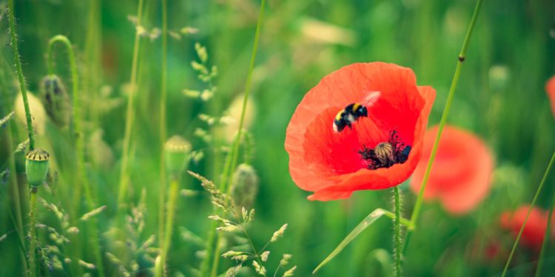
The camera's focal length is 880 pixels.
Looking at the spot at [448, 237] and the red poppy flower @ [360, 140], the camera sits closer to the red poppy flower @ [360, 140].
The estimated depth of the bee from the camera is 13.5in.
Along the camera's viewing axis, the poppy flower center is 14.2in out.
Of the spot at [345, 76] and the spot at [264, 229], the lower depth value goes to the spot at [345, 76].
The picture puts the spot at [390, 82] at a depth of 13.8in.
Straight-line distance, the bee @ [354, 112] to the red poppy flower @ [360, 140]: 1.6in.
